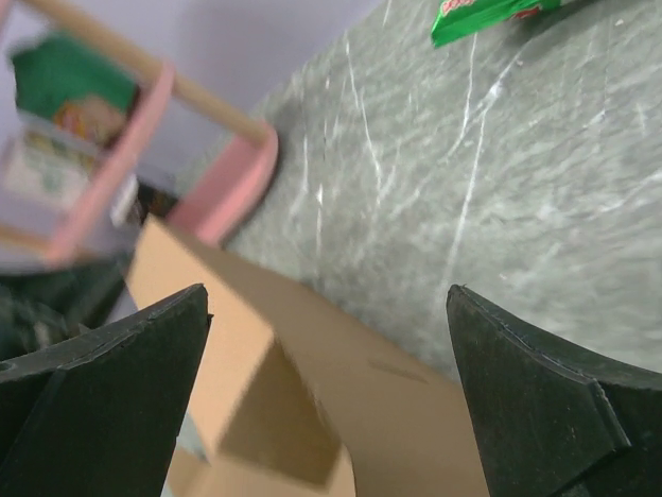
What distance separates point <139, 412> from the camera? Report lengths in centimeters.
10.1 centimetres or so.

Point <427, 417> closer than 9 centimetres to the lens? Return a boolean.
False

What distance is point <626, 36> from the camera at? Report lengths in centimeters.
Somewhere near 30.5 centimetres.

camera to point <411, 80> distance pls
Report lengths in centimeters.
Its depth is about 47.2 centimetres.

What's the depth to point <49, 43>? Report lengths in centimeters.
I'd estimate 48.5 centimetres.

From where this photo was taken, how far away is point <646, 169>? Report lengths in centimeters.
Its depth is about 26.5 centimetres.

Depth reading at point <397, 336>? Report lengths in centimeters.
The camera is 36.3 centimetres from point <397, 336>.

